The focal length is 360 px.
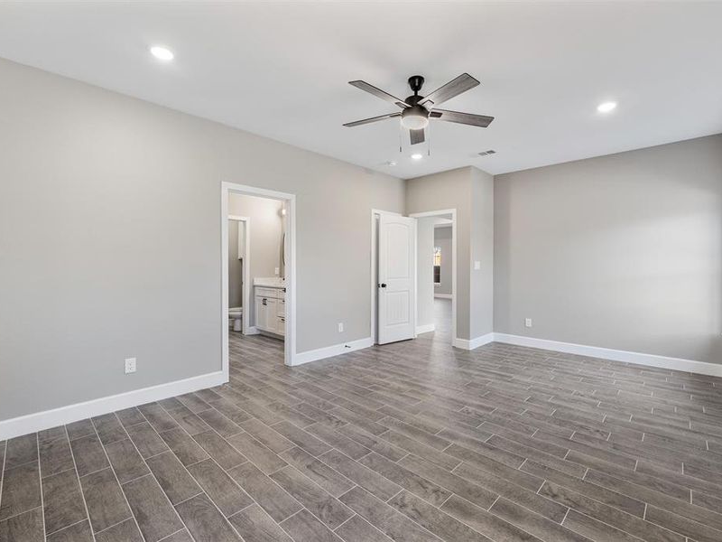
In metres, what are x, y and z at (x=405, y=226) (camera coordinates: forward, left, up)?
(6.08, -0.78, 0.77)

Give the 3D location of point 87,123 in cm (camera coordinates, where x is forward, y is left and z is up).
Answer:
(312, 229, 124)

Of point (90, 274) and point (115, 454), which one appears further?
point (90, 274)

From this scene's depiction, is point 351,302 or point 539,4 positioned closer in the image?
point 539,4

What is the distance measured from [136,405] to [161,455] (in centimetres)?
109

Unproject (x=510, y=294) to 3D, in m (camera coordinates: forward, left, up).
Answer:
(5.72, -2.47, -0.39)

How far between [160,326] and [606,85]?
14.9 feet

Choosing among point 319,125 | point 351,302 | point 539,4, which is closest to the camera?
point 539,4

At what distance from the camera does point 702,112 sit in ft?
11.0

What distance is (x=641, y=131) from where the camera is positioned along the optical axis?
3.85 m

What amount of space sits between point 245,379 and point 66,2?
3.39 m

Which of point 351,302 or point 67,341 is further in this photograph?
point 351,302

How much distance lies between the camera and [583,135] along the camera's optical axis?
3.99m

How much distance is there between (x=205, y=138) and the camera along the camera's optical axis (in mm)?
3818

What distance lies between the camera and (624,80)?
2804 mm

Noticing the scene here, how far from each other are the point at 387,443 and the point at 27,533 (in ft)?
6.43

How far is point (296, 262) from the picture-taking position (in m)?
4.65

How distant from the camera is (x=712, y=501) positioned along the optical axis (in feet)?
6.09

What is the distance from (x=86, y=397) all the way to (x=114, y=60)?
2.70m

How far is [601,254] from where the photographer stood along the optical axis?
15.8 ft

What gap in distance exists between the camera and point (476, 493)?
1.99 meters

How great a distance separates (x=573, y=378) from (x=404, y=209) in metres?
3.68

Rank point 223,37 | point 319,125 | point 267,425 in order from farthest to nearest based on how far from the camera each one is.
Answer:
1. point 319,125
2. point 267,425
3. point 223,37
